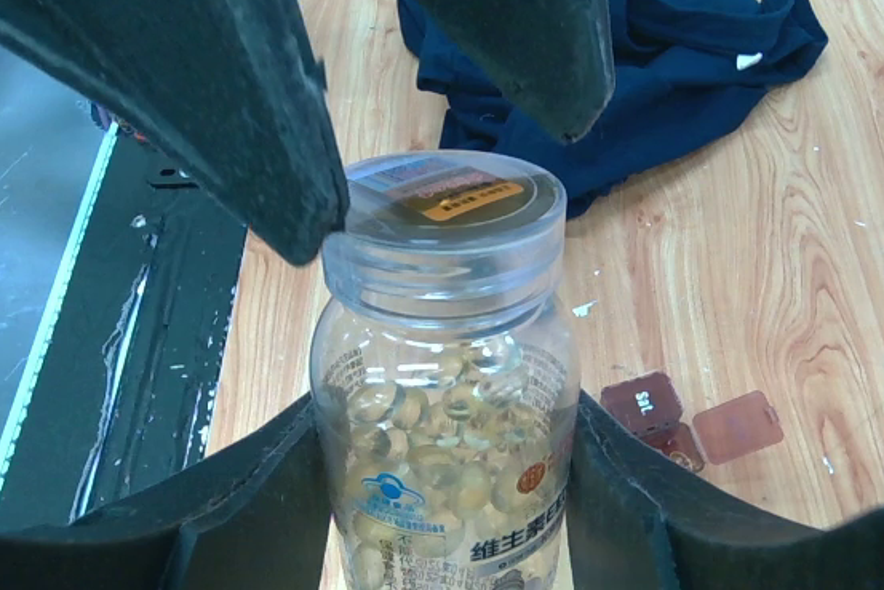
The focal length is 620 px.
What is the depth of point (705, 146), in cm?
43.5
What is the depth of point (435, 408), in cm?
9.7
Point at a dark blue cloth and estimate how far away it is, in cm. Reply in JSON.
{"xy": [683, 21], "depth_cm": 39.3}
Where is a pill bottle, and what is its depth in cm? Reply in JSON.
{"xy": [445, 363], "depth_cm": 9.5}
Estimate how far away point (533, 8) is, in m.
0.102
